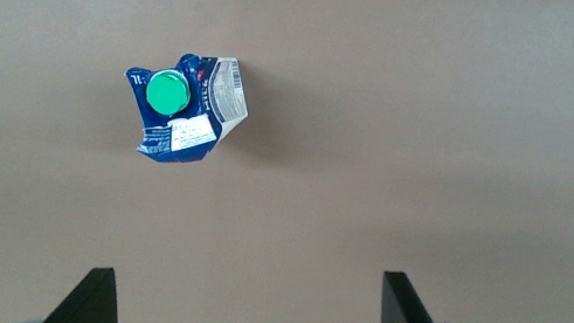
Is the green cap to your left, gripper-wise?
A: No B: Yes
B
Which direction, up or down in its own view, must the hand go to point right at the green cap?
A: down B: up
B
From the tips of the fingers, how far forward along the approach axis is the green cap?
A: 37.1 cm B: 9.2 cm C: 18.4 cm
C
